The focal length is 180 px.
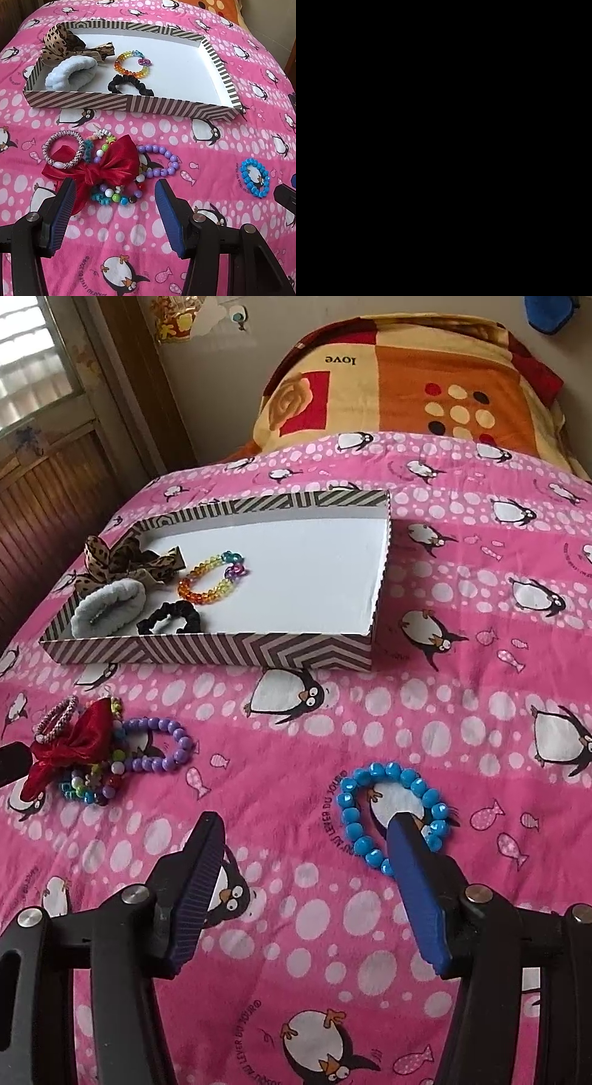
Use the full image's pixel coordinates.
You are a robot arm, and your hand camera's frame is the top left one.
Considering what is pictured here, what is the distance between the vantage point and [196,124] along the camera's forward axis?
0.270 m

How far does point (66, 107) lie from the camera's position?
0.766 ft

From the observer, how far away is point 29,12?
1.497 feet

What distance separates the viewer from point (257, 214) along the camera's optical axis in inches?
8.75

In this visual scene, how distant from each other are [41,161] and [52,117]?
0.069 meters

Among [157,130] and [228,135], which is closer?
[157,130]

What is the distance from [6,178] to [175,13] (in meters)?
0.557

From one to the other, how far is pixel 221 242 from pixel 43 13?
590 millimetres

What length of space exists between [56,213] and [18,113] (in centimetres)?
22.0

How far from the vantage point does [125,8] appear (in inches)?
15.65

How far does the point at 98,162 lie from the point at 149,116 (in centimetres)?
10.1

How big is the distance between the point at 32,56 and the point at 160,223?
1.202 feet

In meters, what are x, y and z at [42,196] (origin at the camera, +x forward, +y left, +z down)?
(0.176, 0.118, 0.057)

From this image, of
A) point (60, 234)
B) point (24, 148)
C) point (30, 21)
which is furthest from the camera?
point (30, 21)

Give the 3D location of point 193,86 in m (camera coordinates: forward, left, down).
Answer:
(0.308, -0.085, -0.107)

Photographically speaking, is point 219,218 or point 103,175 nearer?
point 103,175

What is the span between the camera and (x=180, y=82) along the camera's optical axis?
0.306 metres

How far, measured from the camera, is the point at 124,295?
0.482 ft

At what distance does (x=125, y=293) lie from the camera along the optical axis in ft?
0.486

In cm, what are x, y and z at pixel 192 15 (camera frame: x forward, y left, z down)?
(42.0, -15.2, -38.3)

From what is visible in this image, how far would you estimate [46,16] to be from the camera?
1.086ft

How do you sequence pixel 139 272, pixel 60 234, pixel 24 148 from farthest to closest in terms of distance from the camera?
pixel 24 148 → pixel 139 272 → pixel 60 234

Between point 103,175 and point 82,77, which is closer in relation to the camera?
point 103,175
